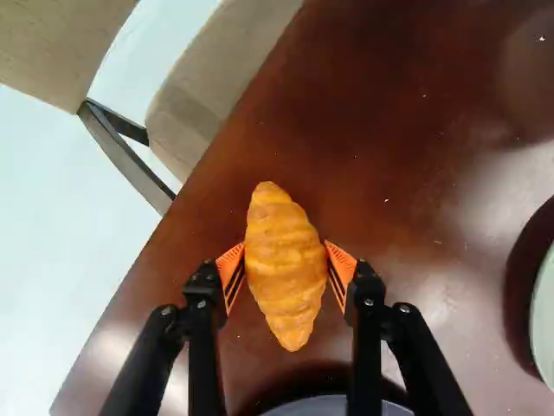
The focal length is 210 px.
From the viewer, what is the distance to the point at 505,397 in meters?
0.207

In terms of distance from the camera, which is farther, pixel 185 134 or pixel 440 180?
pixel 185 134

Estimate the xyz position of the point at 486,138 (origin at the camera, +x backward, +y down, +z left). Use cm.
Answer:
(-18.4, -7.1, -18.3)

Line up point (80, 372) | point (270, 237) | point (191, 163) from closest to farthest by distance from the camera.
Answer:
1. point (270, 237)
2. point (80, 372)
3. point (191, 163)

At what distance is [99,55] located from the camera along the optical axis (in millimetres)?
319

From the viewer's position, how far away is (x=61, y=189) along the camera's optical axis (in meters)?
0.882

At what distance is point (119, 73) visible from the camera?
77.5 cm

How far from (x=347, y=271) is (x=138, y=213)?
3.288ft

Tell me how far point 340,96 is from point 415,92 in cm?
6.7

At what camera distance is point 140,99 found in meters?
0.783

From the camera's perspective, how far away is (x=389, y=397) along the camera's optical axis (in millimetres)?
208

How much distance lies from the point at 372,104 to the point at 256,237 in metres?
0.153

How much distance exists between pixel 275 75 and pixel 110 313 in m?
0.268

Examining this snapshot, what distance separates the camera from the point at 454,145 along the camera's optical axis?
7.28 inches

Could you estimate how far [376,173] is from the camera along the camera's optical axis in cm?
18.7

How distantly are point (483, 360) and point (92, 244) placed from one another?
4.134 ft

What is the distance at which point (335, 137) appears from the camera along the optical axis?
18.4 centimetres

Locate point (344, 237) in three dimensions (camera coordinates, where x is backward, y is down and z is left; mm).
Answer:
(-192, 19, -54)

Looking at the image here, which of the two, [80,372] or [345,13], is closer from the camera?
[345,13]

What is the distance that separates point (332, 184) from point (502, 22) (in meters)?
0.213

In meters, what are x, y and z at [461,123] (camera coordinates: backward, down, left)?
(-0.183, -0.083, -0.158)

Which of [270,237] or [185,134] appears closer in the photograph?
[270,237]

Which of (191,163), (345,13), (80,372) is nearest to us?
(345,13)
